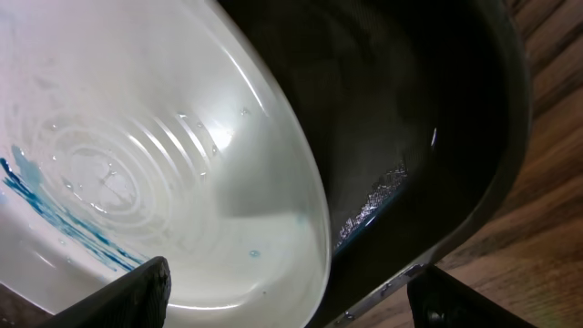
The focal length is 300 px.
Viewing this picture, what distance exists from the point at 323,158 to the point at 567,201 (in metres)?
0.07

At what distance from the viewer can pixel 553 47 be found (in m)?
0.06

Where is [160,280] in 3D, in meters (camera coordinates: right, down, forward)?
(-0.039, 0.035, 0.089)

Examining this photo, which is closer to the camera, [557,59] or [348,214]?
[557,59]

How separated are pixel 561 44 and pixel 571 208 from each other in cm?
4.6

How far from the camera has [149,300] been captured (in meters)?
0.08

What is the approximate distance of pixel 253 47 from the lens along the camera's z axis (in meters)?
0.08

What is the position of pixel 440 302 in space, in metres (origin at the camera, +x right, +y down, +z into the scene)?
(0.039, 0.036, 0.075)

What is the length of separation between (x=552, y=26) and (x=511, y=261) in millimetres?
70

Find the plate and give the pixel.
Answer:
(137,137)

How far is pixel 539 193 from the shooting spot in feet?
0.26

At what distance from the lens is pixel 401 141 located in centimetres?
8.2

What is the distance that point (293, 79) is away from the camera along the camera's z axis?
0.265ft

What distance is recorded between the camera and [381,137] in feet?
0.27

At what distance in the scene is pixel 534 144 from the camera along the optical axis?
7.4 centimetres

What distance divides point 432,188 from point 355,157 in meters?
0.02
